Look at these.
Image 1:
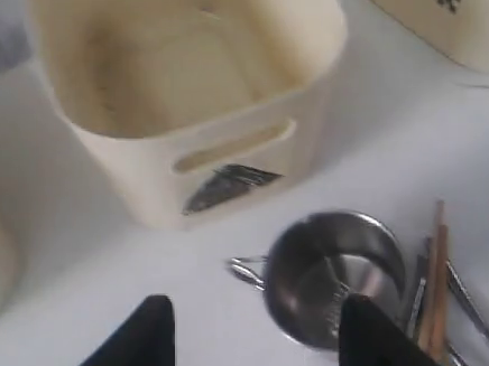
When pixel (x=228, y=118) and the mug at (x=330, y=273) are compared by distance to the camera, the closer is pixel (x=228, y=118).
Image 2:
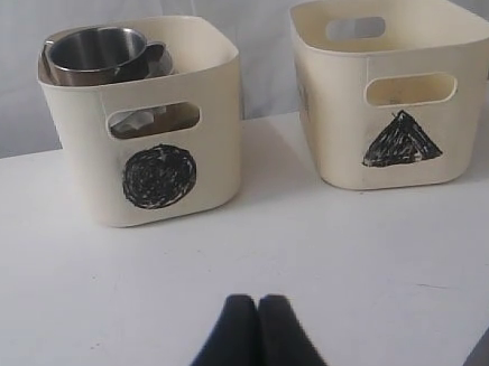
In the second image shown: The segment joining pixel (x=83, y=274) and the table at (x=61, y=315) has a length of 0.050 meters.
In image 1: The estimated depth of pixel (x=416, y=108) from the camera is 0.464 meters.
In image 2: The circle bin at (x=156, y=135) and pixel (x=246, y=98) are 0.343 meters apart.
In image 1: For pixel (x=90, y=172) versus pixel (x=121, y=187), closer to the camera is pixel (x=121, y=187).
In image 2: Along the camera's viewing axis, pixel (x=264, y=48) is 0.772 meters out.
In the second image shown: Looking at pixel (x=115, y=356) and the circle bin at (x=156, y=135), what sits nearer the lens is pixel (x=115, y=356).
